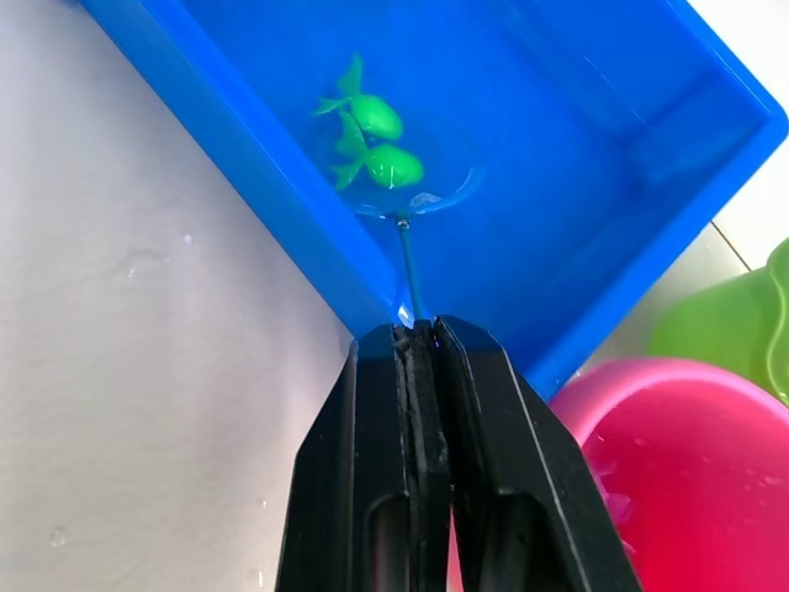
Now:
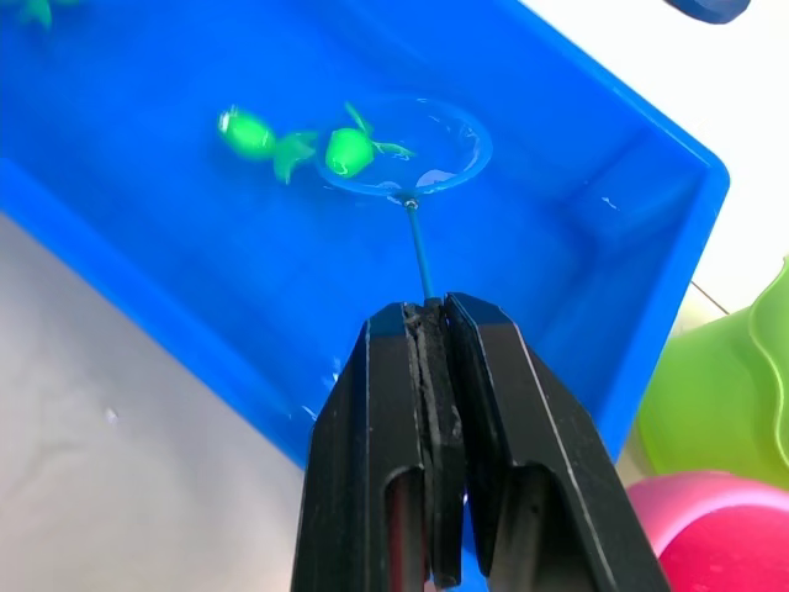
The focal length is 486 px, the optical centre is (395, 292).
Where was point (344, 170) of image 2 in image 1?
moved
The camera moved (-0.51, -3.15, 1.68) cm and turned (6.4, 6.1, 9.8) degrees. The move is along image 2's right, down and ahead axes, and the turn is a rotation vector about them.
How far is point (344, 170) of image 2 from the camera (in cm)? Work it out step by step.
In image 1: it moved, so can't triangulate
Estimated depth ≈ 20.0 cm
